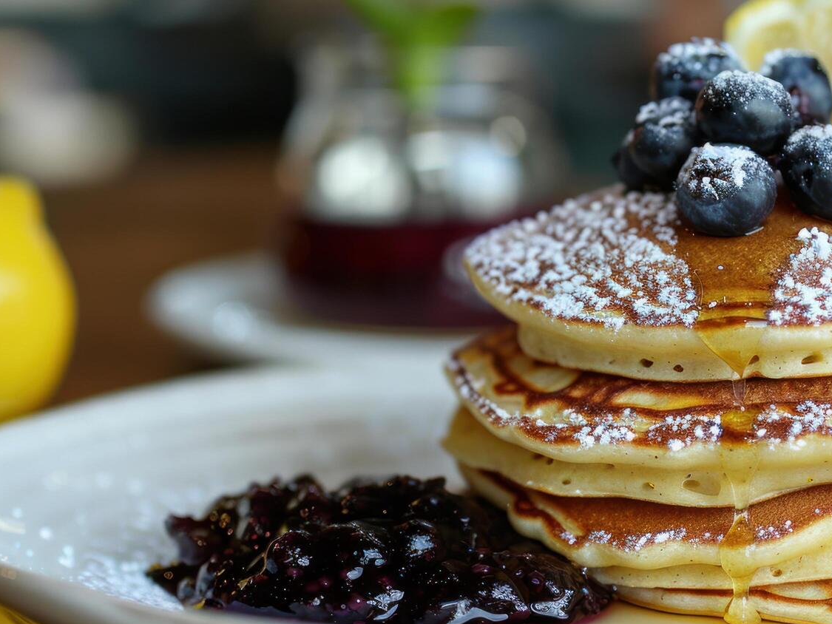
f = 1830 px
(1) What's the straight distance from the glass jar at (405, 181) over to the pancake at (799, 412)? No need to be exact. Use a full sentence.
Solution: The distance from the glass jar at (405, 181) to the pancake at (799, 412) is 10 in.
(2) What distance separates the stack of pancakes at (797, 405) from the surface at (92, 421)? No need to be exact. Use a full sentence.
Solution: The stack of pancakes at (797, 405) and the surface at (92, 421) sit about 6 in from each other.
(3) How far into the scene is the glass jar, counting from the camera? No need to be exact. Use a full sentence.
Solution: In this image, the depth of the glass jar is roughly 20 in.
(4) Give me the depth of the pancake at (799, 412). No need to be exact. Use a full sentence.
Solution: In this image, the depth of the pancake at (799, 412) is roughly 11 in.
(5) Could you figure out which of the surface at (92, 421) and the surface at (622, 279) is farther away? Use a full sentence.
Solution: Ranking the surface at (92, 421) and the surface at (622, 279) by depth, the farther comes out as the surface at (92, 421).
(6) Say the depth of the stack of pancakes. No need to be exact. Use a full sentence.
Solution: From the look of it, the stack of pancakes is 11 in from the camera.
